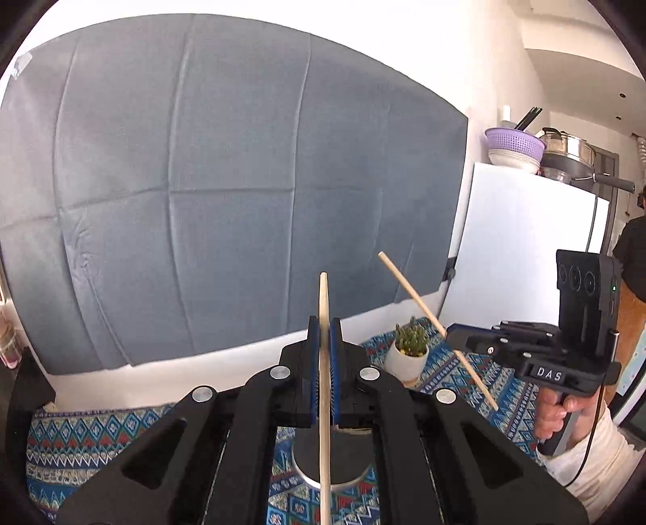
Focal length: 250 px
### Tell which is farther away: the surface at (382,424) or the surface at (173,140).
surface at (173,140)

### how far away is the surface at (401,171) from the camera in this shot
(Unit: metres) No need to be exact. Digits only.
0.53

### Please identify which of the surface at (197,336) and the surface at (396,263) is nearest the camera.
surface at (197,336)

### Estimate the camera's range to the surface at (423,431). (Unit: metres) No need to be exact. Digits only.
0.06

### What is the depth value of the surface at (196,291)? (Unit: metres) No need to be exact. Digits only.
0.38

